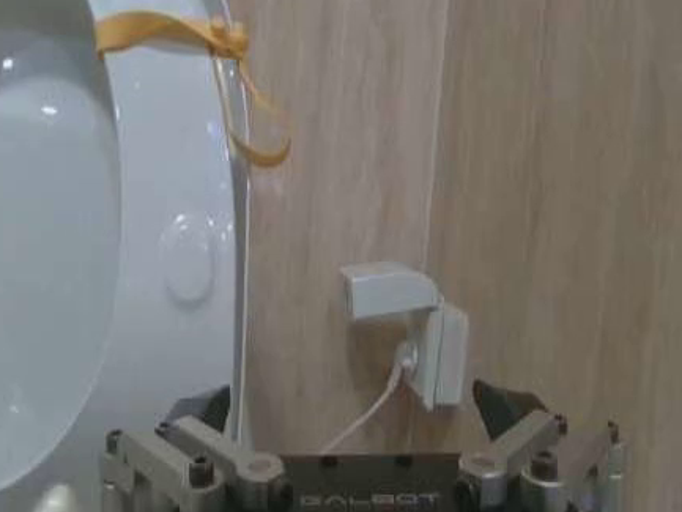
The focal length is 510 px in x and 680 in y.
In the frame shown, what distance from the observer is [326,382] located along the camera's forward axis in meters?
0.715

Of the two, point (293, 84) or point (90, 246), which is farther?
point (293, 84)

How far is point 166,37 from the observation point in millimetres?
365

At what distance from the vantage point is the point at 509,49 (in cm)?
65.9

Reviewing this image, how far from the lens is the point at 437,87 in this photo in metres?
0.763

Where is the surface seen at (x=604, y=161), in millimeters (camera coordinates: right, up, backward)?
(246, 67, -475)

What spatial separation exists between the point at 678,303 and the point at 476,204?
342 mm

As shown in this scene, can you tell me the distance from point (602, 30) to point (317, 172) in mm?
376

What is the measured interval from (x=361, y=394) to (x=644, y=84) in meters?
0.453

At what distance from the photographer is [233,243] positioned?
35.9 cm

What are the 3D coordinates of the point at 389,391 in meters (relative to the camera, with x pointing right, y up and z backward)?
(0.068, -0.142, -0.715)

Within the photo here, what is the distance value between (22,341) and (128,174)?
15.2cm

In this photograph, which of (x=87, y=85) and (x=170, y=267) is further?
(x=87, y=85)

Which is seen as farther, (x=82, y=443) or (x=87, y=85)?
(x=87, y=85)

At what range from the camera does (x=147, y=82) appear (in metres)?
0.356

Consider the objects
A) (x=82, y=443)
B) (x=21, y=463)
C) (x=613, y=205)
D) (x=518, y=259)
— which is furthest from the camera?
(x=518, y=259)

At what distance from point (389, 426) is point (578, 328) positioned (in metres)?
0.313

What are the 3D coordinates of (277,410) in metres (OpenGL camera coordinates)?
(-0.087, -0.159, -0.699)

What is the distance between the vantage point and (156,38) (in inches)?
14.30

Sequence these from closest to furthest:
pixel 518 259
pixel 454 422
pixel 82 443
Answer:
pixel 82 443
pixel 518 259
pixel 454 422

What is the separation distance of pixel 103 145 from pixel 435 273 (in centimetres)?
48.0

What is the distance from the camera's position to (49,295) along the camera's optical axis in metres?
0.406

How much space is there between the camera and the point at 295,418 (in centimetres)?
70.6
